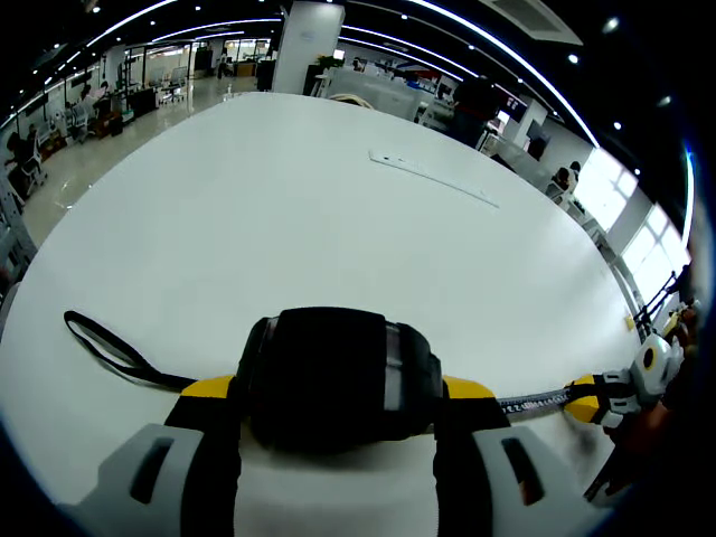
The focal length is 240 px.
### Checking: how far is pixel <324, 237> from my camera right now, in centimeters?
21.6cm

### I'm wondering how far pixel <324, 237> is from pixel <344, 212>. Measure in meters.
0.051m

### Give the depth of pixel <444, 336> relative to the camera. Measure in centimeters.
17.9cm

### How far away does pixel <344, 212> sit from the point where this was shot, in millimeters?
249mm

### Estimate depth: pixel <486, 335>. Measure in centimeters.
19.1cm

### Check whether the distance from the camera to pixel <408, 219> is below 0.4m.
yes

